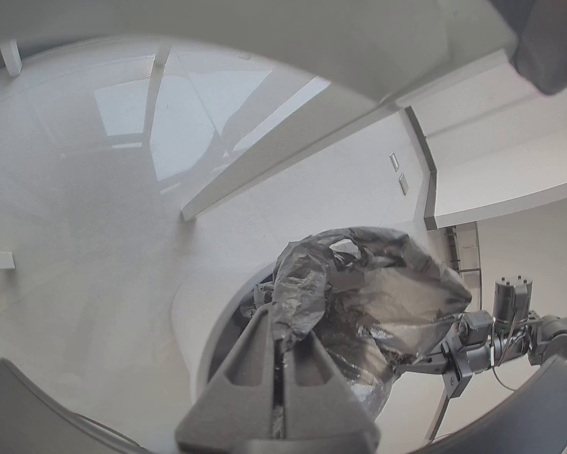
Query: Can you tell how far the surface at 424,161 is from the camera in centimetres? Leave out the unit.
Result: 201.6
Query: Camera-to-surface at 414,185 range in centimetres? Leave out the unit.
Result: 145.0
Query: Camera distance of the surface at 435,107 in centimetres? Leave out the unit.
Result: 174.9
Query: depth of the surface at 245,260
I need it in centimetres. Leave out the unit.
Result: 43.3
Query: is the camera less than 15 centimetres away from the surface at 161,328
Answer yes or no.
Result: No.
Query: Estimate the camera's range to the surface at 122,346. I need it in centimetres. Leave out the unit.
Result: 24.9
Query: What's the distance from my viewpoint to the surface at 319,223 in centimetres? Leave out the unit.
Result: 60.7
